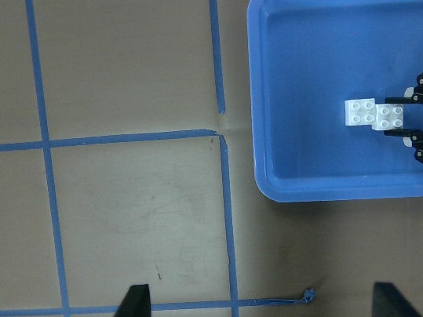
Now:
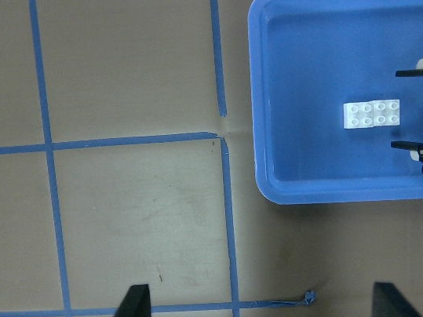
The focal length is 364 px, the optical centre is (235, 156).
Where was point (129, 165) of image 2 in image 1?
[128, 163]
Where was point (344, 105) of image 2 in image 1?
[346, 102]
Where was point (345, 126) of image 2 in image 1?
[347, 123]
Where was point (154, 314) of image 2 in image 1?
[153, 313]
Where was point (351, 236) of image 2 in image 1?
[351, 234]
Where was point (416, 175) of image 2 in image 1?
[416, 172]
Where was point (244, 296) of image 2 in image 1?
[243, 295]
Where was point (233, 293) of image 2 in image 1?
[232, 291]
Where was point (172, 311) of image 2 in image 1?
[171, 309]
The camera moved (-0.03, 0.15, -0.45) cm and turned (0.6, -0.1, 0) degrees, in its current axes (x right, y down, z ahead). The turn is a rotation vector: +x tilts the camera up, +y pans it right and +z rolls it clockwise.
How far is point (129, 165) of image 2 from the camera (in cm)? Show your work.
In image 1: (128, 163)
Lens distortion: small
Corrected for the turn = (128, 163) rotated by (-0.6, 0.1, 0) degrees = (129, 167)
Parallax in y = 167 - 165 = 2 px, too small to triangulate
Depth by eye ≈ 49.6 cm
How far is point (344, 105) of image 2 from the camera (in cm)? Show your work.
In image 1: (346, 102)
Lens distortion: small
Corrected for the turn = (346, 102) rotated by (-0.6, 0.1, 0) degrees = (347, 106)
Parallax in x = 347 - 344 = 3 px, too small to triangulate
Depth by eye ≈ 46.1 cm
